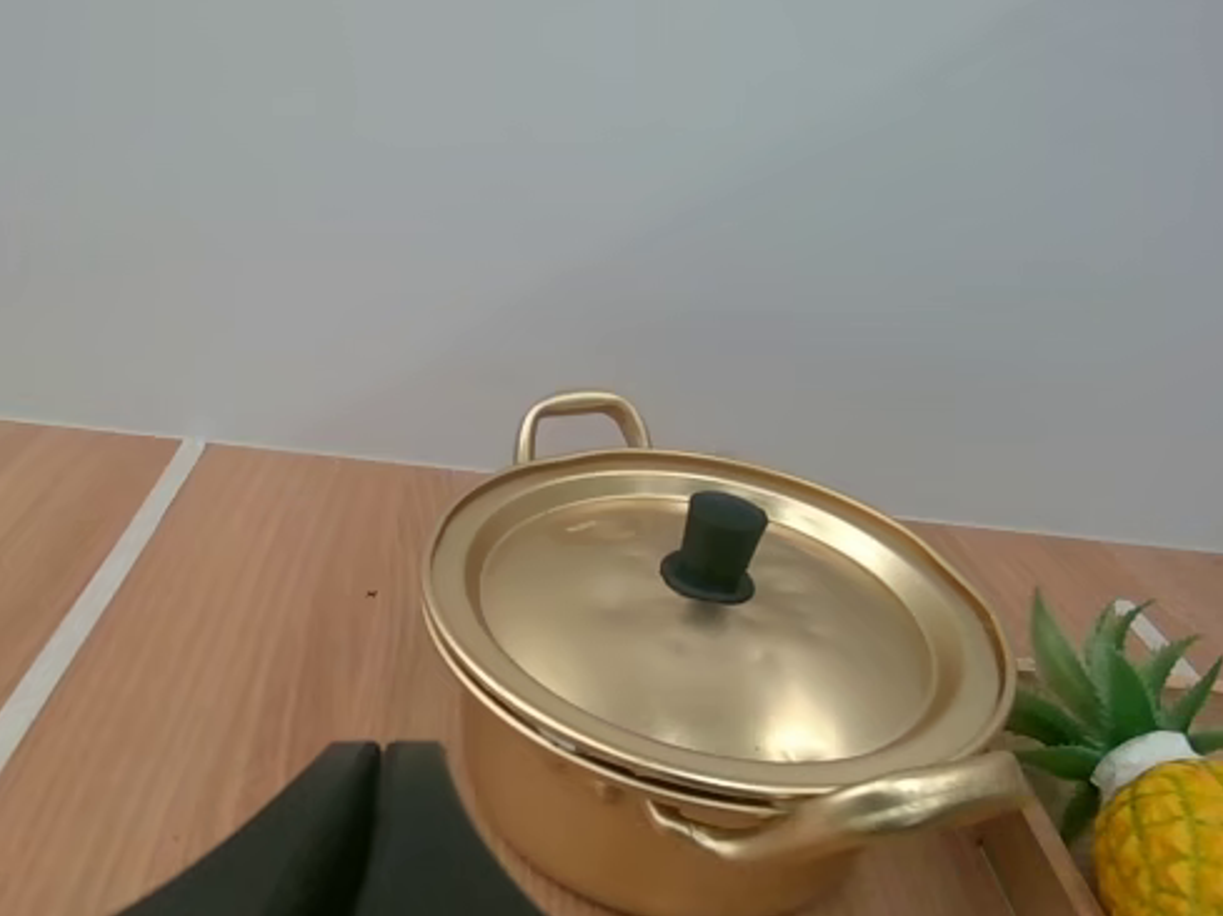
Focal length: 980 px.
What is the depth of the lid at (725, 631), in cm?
27.7
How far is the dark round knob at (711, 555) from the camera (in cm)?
27.5
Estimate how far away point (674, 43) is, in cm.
38.8
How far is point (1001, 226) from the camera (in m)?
0.421
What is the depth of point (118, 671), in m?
0.340
